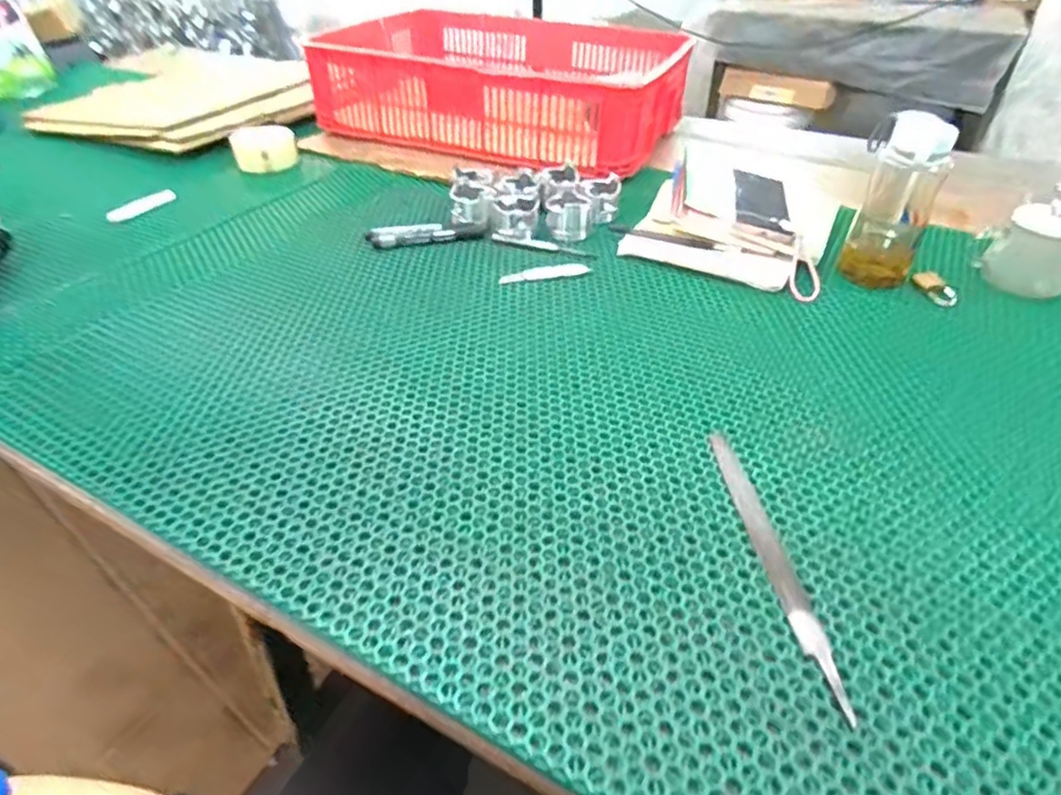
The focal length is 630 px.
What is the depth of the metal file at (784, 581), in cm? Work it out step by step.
Endpoints: (714, 432), (855, 729)
Real size ≈ 23.8 cm
Apparent size = √((855 − 714)² + (729 − 432)²) = 329 px
Distance from the camera = focal length × real size / apparent size = 630 × 23.8 / 329 = 45.6 cm
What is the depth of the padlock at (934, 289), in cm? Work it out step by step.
Endpoints: (917, 272), (955, 306)
Real size ≈ 6.0 cm
Apparent size = √((955 − 917)² + (306 − 272)²) = 51 px
Distance from the camera = focal length × real size / apparent size = 630 × 6.0 / 51 = 74.1 cm
